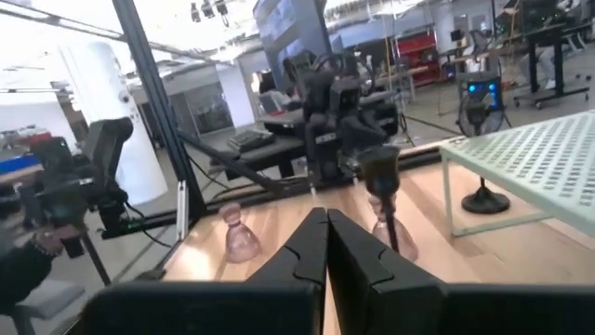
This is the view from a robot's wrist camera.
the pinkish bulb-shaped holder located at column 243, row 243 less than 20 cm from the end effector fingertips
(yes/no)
no
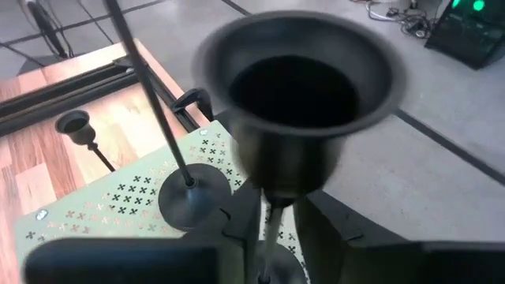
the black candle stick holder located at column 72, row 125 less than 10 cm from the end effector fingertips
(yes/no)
no
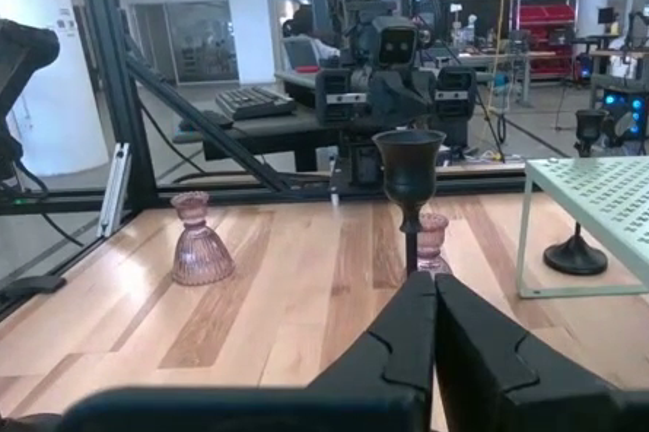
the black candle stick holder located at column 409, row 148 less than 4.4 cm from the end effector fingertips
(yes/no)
no
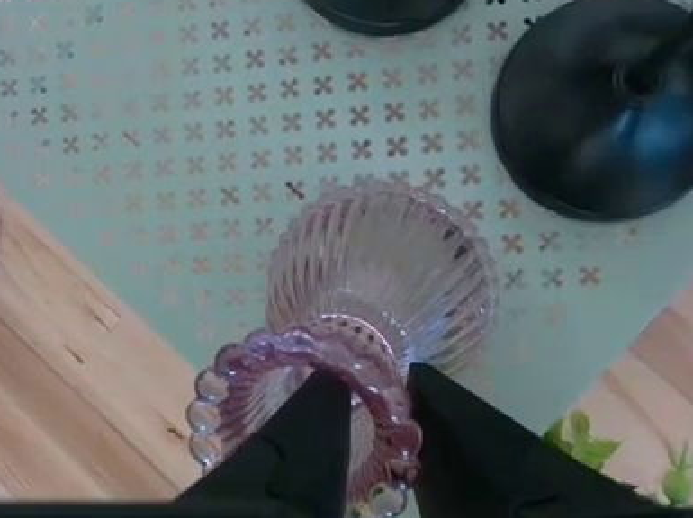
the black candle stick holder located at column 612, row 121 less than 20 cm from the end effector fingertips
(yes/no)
yes
